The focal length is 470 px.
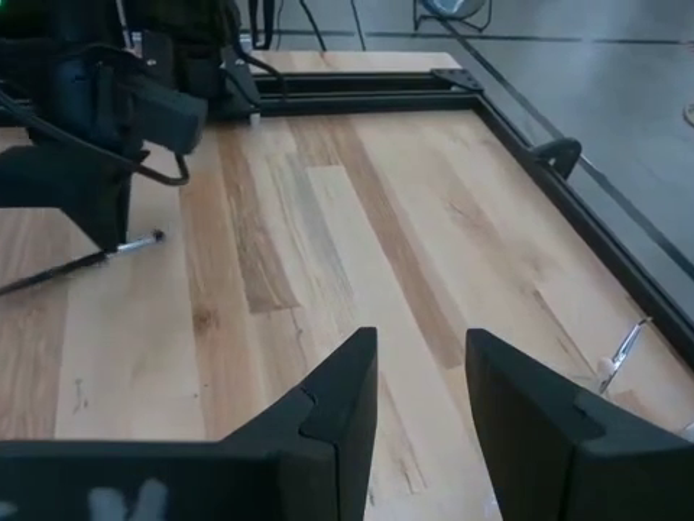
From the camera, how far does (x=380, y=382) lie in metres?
0.350

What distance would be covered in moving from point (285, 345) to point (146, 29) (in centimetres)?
36.6

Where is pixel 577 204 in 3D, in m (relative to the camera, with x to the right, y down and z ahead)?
(0.259, -0.062, 0.507)

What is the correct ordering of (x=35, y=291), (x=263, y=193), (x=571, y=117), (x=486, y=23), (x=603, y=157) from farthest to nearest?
(x=486, y=23) > (x=571, y=117) > (x=603, y=157) > (x=263, y=193) > (x=35, y=291)

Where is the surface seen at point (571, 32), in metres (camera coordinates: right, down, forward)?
(1.687, -1.708, 3.380)

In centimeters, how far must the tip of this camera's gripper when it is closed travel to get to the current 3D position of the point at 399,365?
26.2

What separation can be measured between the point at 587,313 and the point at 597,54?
140.42 inches

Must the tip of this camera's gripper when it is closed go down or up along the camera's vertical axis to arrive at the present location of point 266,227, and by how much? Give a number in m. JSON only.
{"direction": "up", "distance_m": 0.049}

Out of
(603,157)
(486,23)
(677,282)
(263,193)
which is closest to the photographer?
(263,193)

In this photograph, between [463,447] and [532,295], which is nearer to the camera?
[463,447]

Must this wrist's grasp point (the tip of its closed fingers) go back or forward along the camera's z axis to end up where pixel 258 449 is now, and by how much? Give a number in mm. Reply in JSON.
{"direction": "back", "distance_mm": 73}

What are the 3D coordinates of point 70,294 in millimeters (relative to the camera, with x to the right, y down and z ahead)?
(-212, 26, 371)

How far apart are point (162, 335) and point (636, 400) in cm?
37.6

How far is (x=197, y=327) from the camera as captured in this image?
1.196ft

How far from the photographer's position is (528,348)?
1.264ft

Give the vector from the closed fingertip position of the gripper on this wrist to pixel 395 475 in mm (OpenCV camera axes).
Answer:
(15, 123, 197)

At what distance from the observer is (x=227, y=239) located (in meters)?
0.430

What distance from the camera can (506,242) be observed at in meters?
0.473

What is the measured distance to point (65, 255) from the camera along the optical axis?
0.396m

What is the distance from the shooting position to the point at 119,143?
0.327 m

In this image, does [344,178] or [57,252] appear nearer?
[57,252]

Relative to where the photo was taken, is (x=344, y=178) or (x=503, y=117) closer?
(x=344, y=178)

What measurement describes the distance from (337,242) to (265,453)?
0.410m

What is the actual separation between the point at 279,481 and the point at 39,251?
1.434ft

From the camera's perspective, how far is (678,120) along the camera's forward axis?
2.693 m

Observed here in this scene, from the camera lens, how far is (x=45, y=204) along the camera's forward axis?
0.935ft

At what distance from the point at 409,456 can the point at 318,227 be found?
227 millimetres
